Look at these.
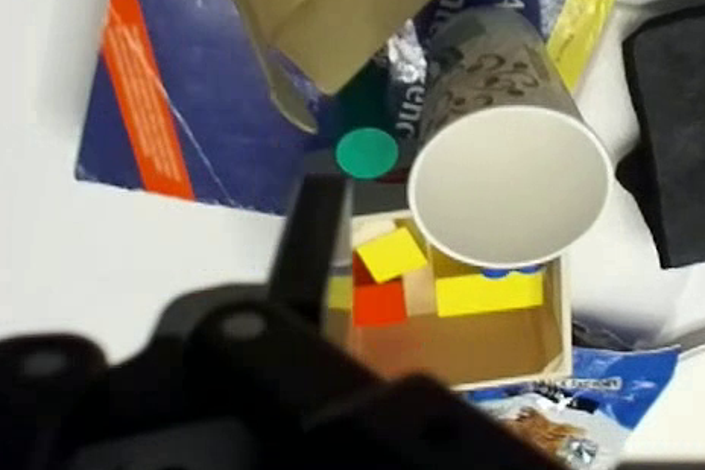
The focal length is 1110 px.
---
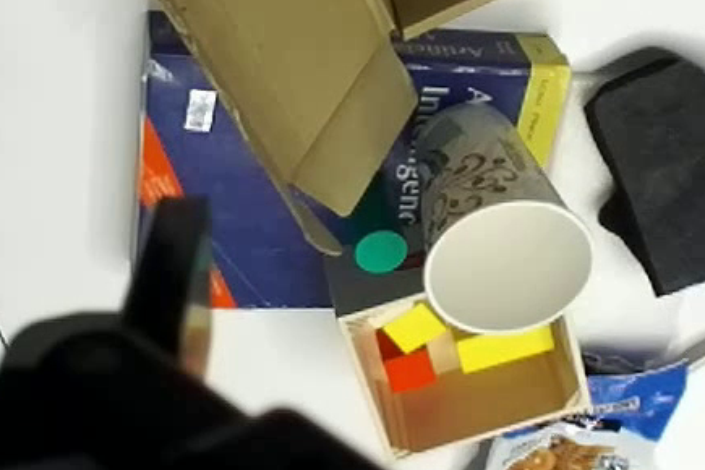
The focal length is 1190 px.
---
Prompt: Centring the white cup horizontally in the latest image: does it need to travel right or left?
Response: left

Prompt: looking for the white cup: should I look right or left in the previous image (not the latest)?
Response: right

